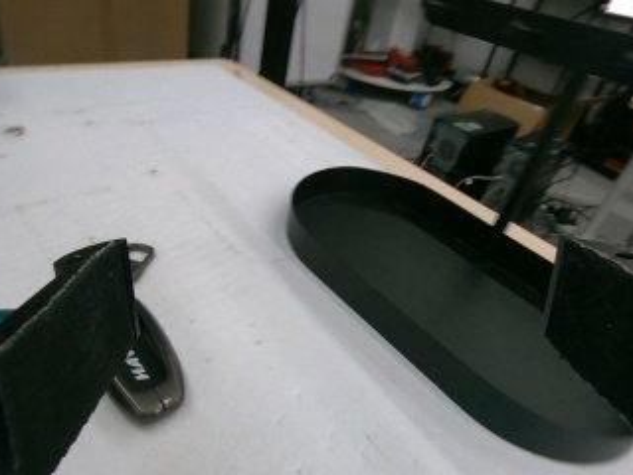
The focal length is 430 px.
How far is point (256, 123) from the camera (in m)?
0.553
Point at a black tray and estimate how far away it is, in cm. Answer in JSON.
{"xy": [440, 282], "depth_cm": 34.8}
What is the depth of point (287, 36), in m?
1.408
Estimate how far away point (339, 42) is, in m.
2.624
